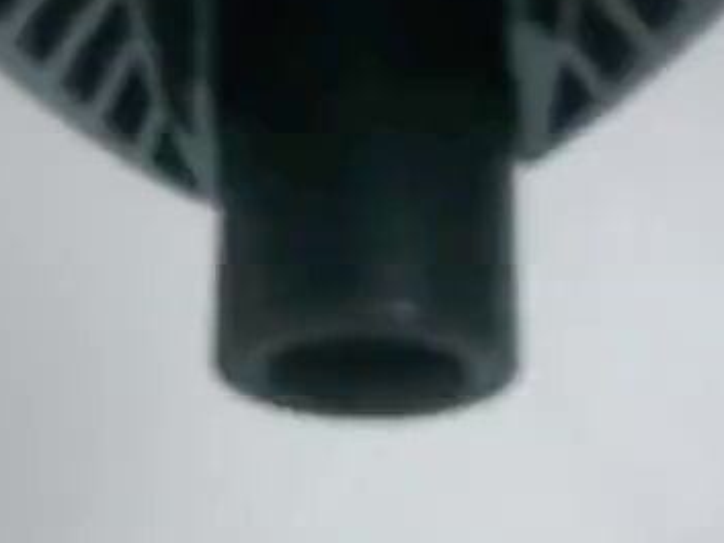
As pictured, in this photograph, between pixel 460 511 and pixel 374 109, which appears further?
pixel 460 511

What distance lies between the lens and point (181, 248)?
205 millimetres

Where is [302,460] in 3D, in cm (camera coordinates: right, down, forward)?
(-1.4, 4.4, 21.5)

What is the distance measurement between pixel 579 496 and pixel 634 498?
14mm

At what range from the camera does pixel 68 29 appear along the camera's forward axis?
6.6 cm

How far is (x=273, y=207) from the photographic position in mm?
74

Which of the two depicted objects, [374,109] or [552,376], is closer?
[374,109]

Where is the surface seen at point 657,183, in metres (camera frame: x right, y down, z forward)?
(0.067, -0.020, 0.220)

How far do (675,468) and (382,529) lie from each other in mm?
73

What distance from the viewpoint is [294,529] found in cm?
21.6

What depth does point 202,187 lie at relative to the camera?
8.9 cm

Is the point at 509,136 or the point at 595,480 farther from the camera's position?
the point at 595,480

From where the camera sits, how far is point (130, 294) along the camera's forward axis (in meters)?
0.20

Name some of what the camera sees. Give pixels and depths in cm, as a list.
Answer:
- black sleeve (366,248): 7.0 cm

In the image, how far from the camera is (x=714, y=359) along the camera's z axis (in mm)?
226

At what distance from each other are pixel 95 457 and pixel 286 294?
0.15 m

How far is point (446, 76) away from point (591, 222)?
151mm

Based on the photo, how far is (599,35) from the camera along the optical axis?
0.232ft
